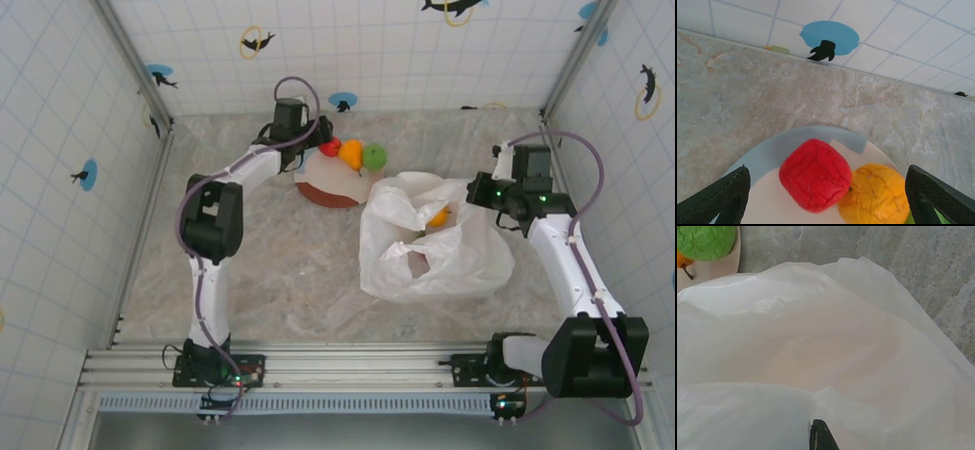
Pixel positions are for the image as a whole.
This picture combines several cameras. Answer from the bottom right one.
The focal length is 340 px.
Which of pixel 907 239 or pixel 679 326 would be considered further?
pixel 907 239

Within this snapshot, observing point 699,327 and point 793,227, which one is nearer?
point 699,327

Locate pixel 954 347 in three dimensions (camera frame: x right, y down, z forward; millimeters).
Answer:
(98, 7, 263)

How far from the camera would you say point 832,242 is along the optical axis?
32.8cm

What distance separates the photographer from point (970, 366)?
10.14 inches

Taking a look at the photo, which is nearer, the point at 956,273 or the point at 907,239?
the point at 956,273

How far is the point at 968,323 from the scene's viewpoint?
0.874ft

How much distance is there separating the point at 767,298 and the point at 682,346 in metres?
0.064

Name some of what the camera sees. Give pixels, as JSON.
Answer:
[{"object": "plastic bag", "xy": [782, 367]}]

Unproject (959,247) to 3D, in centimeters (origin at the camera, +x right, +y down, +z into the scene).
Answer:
(11.1, -7.5, 28.0)

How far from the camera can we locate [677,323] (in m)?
0.211

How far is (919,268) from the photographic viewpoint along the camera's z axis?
0.951 ft

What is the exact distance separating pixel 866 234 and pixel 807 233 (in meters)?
0.065

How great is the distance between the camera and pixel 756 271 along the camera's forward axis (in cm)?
35.6

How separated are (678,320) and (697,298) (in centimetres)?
2.0

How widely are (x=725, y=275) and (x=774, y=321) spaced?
16.4 centimetres

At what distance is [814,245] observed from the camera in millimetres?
335

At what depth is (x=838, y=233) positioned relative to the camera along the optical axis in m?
0.327
